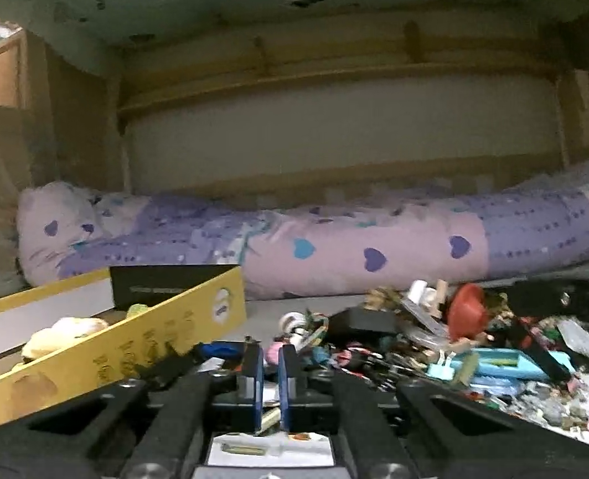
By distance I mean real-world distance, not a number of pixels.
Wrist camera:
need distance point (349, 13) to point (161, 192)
3.5 ft

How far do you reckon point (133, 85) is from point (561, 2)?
6.0 ft

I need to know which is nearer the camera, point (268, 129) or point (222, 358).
point (222, 358)

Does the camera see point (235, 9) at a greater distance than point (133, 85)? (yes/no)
no

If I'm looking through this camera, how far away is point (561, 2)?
3.9 ft

